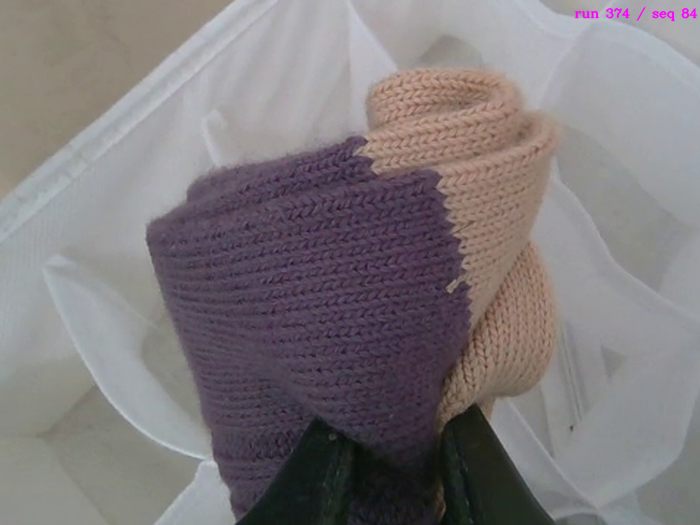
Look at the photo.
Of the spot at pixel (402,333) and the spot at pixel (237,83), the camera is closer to the spot at pixel (402,333).
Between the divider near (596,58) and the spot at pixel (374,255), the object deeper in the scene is the divider near (596,58).
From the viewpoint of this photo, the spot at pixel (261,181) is 0.08 metres away.
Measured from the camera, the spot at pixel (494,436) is 0.07 metres away.
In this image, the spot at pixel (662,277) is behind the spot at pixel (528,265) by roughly 0.15 metres.
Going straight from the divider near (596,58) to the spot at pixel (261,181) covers 0.18 metres.
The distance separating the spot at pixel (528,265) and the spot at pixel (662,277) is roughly 0.19 metres.
